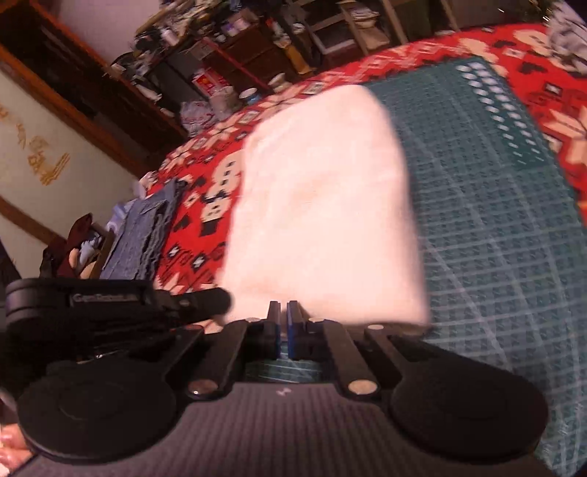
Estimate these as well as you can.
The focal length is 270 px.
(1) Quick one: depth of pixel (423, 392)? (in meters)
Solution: About 0.048 m
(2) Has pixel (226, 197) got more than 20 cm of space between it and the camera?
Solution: Yes
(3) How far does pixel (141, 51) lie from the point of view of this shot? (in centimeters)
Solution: About 158.3 cm
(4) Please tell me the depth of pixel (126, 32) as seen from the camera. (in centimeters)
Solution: About 148.6 cm
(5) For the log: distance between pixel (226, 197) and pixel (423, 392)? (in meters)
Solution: About 0.322 m
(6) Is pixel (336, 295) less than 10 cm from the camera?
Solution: No
